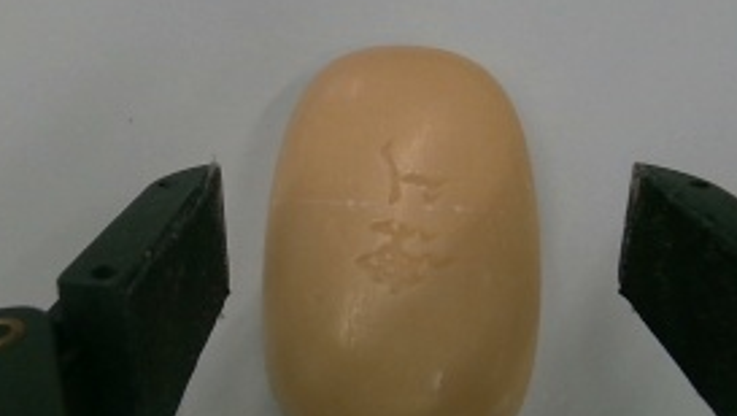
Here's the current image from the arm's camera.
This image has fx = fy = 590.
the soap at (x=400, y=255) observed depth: 0.113 m
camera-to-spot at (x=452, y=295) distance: 0.112 m
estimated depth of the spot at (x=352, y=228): 0.115 m
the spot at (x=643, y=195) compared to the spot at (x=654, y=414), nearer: the spot at (x=643, y=195)
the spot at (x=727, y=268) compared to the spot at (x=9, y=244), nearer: the spot at (x=727, y=268)
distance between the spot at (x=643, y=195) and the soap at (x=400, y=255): 0.044 m
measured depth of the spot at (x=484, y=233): 0.116 m
